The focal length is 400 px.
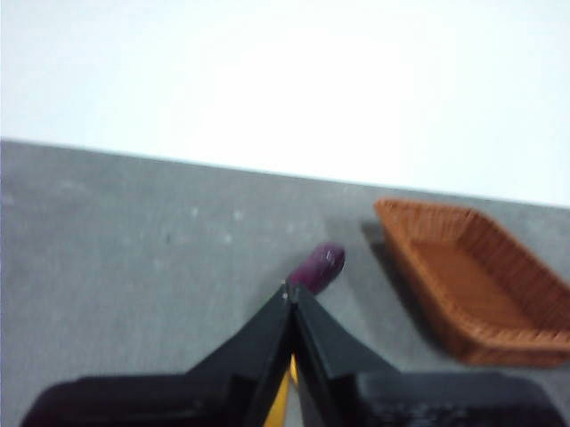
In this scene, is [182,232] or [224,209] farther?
[224,209]

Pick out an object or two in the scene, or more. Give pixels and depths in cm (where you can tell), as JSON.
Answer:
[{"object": "basket", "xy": [472, 285], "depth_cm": 55.6}, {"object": "yellow vegetable", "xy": [282, 405]}]

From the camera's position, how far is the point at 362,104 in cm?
76.2

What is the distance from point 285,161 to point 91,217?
1.252 ft

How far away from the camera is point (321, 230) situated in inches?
24.63

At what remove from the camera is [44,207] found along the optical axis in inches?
20.95

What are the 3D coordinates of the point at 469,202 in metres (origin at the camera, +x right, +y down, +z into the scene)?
(0.382, -0.026, 0.873)

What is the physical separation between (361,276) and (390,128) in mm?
376

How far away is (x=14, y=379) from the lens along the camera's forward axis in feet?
1.015

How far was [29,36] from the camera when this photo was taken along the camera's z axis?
24.79 inches

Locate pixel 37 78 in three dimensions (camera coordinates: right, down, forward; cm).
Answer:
(-41.3, -22.1, 66.1)

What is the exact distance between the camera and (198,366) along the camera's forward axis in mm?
83

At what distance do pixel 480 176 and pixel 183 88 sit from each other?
2.103ft

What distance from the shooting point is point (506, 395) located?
2.11 inches

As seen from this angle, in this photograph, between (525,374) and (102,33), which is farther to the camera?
(102,33)

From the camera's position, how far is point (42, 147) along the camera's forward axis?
2.291 feet

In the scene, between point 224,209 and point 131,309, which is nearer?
point 131,309

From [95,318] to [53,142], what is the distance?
18.38 inches
